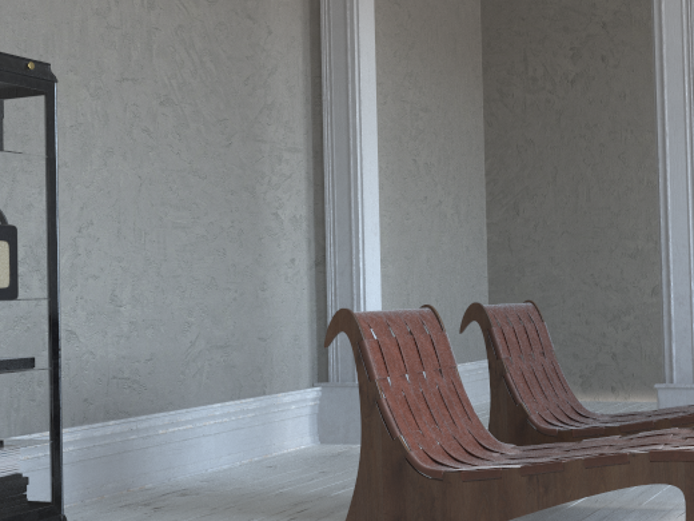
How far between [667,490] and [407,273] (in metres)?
3.10

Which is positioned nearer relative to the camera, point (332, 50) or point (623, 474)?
point (623, 474)

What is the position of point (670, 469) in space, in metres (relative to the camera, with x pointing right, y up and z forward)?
(0.72, -0.47, 2.57)

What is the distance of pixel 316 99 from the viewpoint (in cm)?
620

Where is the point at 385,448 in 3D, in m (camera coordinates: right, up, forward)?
(0.09, -0.46, 2.92)

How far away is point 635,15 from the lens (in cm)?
775

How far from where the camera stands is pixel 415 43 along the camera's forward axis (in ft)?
24.1

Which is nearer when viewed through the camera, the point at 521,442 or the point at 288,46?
the point at 521,442

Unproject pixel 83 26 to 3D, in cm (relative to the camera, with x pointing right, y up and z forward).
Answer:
(-101, 90, 471)

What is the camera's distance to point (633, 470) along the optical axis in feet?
8.58

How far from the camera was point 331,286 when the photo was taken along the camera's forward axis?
20.0ft

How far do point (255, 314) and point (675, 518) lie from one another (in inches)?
99.8

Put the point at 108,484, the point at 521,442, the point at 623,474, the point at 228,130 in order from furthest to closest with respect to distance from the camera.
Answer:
1. the point at 228,130
2. the point at 108,484
3. the point at 521,442
4. the point at 623,474

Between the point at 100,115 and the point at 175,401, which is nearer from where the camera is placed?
the point at 100,115

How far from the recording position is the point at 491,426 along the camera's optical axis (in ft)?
12.1

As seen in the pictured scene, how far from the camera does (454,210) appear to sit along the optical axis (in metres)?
7.78

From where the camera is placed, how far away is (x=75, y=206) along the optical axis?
464cm

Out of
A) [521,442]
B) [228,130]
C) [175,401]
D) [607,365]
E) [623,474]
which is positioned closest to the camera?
[623,474]

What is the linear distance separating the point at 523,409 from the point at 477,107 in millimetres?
4804

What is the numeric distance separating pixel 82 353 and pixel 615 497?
2.08 meters

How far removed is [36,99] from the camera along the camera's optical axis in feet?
11.8

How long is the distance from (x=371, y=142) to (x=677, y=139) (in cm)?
164

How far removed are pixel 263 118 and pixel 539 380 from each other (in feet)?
8.02
